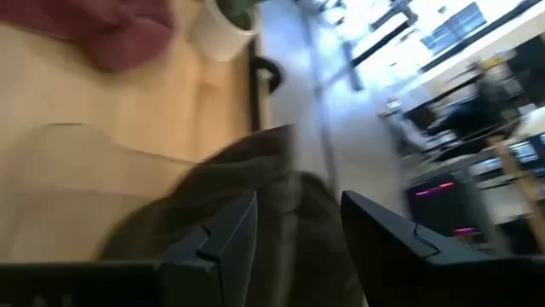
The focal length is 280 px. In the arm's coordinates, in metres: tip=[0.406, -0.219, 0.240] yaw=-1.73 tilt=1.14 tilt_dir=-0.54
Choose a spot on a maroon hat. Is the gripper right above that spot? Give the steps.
Maroon hat: pixel (120, 29)
Going straight down, the gripper lands at: (127, 291)
Offset right in the picture ≈ -0.107 m
Offset up in the picture ≈ 0.258 m
Picture right, in the arm's axes = (cos(yaw), sin(yaw)) = (cos(-1.73), sin(-1.73)) = (-0.159, -0.987)
Picture up, in the arm's axes = (-sin(yaw), cos(yaw)) = (0.987, -0.159)
Move = offset right × picture right + offset up × picture up = -0.107 × (-0.159, -0.987) + 0.258 × (0.987, -0.159) = (0.272, 0.065) m
New position = tip + move = (0.406, -0.219) + (0.272, 0.065) = (0.678, -0.154) m
Distance to move = √(0.272² + 0.065²) = 0.280 m
Lined up (within 0.02 m)? 0.280 ≥ 0.02, so no
